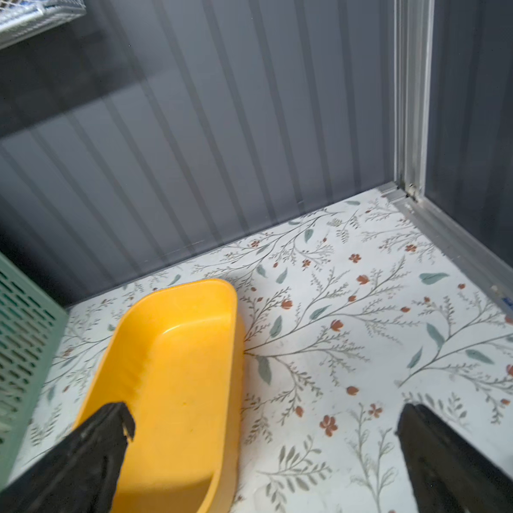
State the lateral offset of the storage box at pixel (x=179, y=381) with respect to the gripper tips. Report lengths in metres. Return JSON. Count right as positive. -> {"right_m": -0.11}
Guess how far the storage box at pixel (x=179, y=381) is from the lens. Report lengths in metres. Return JSON. -> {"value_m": 0.37}
